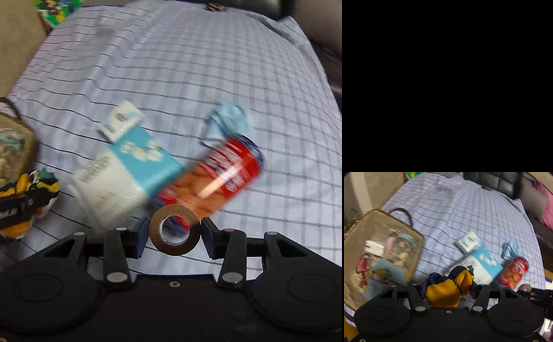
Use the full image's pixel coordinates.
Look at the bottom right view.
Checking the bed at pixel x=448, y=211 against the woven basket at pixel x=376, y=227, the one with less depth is the woven basket.
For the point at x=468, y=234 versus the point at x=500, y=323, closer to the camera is the point at x=500, y=323.
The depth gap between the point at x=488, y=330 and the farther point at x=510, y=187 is 70.4 cm.
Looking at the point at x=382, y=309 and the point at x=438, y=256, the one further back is the point at x=438, y=256.
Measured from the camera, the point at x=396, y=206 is 32.9 cm away.
